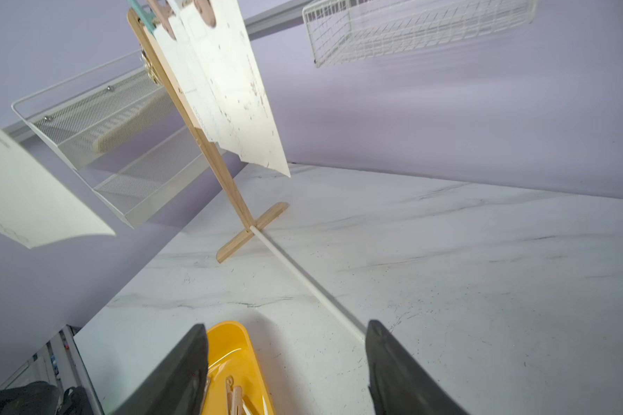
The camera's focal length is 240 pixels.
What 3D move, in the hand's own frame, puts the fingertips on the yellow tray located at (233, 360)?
8.9 centimetres to the left, 32.0 centimetres down, 18.3 centimetres forward
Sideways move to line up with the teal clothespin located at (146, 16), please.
17.1 centimetres to the left
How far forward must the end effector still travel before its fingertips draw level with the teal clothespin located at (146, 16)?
28.7 centimetres
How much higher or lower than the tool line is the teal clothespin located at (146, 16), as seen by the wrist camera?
14.7 centimetres up
